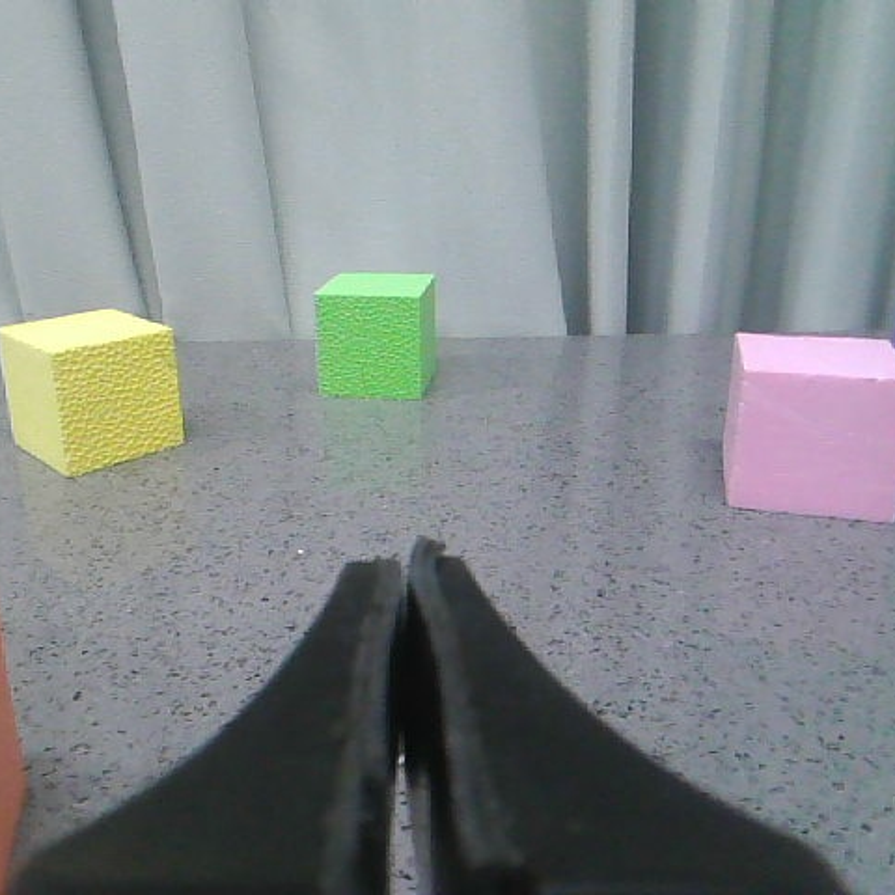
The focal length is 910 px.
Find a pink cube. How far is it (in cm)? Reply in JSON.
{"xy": [821, 405], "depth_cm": 35.5}
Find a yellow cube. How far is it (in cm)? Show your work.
Location: (88, 377)
Edge pixels: (8, 406), (175, 377)
Apparent size = √((175 - 8)² + (406 - 377)²) = 169 px
Real size ≈ 8.2 cm
Distance = focal length · real size / apparent size = 910 · 8.2 / 169 = 44.2 cm
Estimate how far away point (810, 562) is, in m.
0.33
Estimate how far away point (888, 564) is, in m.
0.33
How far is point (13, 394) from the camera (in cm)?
44.2
